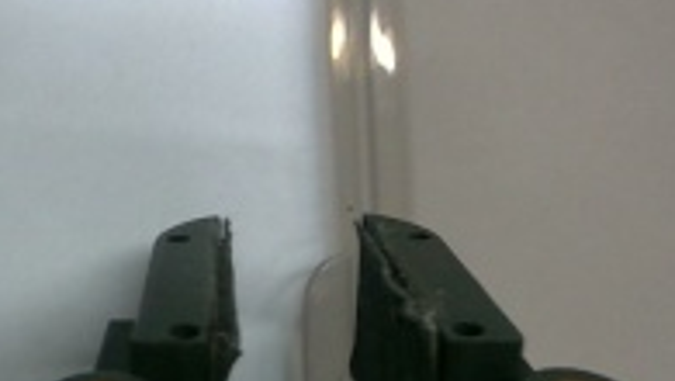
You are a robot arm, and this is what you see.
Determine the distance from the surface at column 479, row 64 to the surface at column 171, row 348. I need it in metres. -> Straight line: 0.089 metres.
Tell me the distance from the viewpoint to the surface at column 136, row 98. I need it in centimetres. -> Approximately 10.9 centimetres.
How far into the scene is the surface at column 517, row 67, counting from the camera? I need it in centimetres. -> I'd say 14.1 centimetres.
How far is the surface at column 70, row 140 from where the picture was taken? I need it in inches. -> I'd say 4.1 inches.
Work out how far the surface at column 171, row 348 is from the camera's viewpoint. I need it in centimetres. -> The depth is 6.9 centimetres.
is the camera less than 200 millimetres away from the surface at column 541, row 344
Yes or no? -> yes
